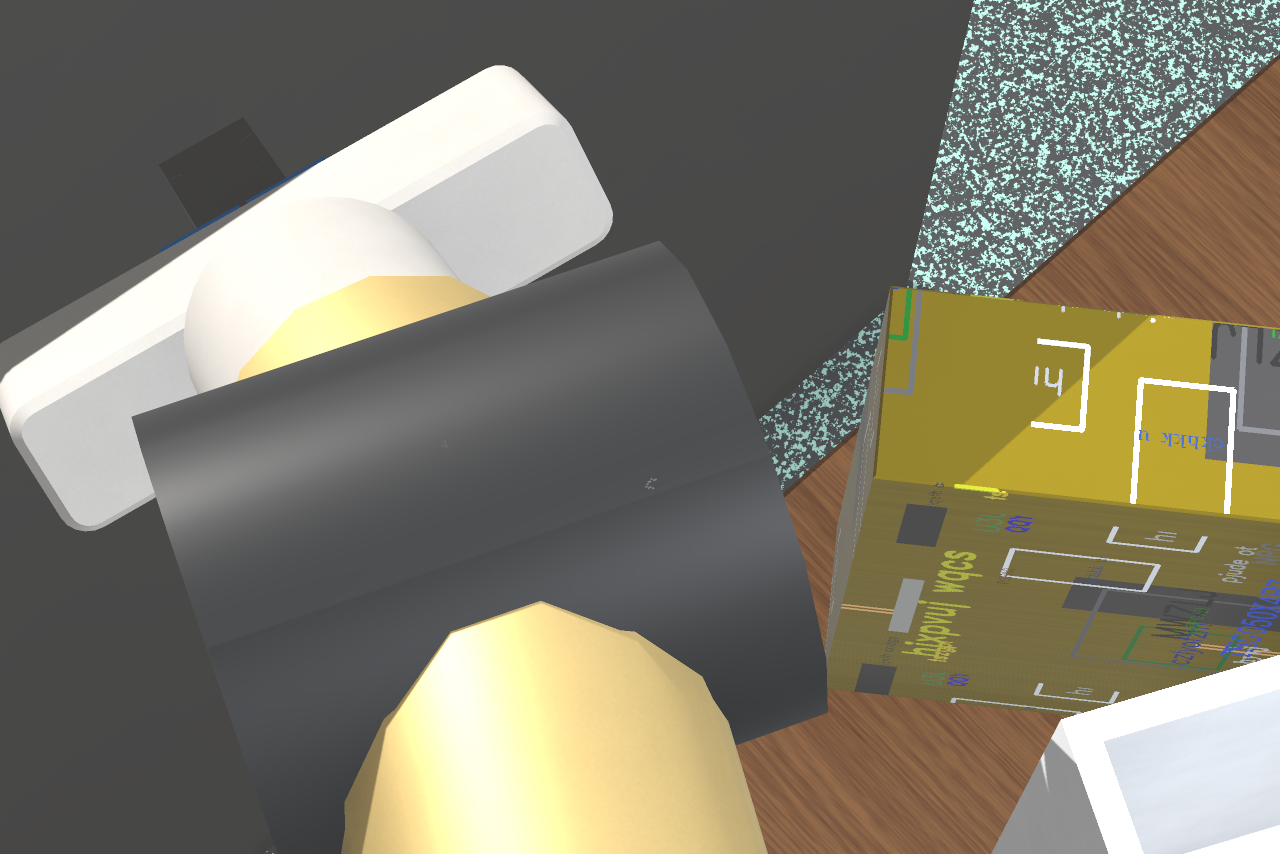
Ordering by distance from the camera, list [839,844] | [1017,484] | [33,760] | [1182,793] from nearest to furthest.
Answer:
[1017,484]
[1182,793]
[839,844]
[33,760]

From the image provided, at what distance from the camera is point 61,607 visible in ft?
4.462

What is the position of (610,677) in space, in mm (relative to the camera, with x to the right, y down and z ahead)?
(-6, 47, 612)

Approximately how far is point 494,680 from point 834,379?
1424 millimetres

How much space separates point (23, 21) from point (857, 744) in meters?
0.365

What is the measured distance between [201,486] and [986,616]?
43.2 centimetres

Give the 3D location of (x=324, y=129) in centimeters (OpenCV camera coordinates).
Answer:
(-11.5, -10.8, 118.9)

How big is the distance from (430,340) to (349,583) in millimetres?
59

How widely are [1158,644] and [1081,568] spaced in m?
0.074

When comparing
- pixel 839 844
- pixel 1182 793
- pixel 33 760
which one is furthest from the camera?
pixel 33 760

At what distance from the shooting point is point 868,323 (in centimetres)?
203.4

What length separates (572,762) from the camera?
0.598 meters

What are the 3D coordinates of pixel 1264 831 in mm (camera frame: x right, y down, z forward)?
(207, 134, 1085)

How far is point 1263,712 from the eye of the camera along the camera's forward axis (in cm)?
90.1

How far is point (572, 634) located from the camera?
0.614 m

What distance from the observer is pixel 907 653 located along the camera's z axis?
41.46 inches

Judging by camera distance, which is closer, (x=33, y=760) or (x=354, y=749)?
(x=354, y=749)

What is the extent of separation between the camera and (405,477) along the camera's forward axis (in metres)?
0.618

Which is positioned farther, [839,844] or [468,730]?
[839,844]

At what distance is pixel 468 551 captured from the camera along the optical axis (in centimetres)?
61.3

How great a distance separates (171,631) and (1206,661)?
607 mm

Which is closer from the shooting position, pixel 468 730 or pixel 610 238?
pixel 468 730

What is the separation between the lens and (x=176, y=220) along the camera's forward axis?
115.4 cm
